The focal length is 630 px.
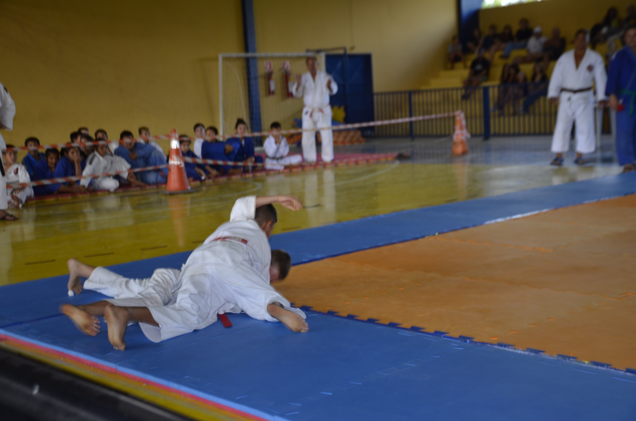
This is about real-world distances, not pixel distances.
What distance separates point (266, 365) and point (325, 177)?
714cm

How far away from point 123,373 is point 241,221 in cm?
105

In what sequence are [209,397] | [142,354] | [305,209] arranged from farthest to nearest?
[305,209] > [142,354] > [209,397]

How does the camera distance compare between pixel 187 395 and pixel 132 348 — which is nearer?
pixel 187 395

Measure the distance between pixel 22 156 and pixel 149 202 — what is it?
533 cm

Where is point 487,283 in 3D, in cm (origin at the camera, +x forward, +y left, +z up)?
(341, -92, -40)

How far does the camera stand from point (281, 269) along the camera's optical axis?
11.0ft

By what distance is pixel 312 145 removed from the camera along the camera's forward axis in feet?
38.2

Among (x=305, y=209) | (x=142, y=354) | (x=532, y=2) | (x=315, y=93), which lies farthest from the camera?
(x=532, y=2)

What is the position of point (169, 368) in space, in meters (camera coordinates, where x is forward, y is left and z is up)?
(2.47, 0.58, -0.62)

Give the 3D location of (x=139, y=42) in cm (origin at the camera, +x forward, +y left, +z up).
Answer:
(1342, 378, 356)

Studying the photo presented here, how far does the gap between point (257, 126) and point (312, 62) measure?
15.1ft

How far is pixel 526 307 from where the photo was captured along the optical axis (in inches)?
118

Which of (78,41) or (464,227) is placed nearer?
(464,227)

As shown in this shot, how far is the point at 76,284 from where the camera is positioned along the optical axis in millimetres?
3621

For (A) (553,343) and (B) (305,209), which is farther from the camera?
(B) (305,209)

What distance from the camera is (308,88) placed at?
11.4 metres

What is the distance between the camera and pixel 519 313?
2.90m

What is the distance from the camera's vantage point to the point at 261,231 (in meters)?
3.26

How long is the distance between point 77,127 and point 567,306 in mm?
11488

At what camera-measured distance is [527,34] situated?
1820 centimetres

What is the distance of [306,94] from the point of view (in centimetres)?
1145

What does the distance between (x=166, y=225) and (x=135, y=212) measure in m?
1.11
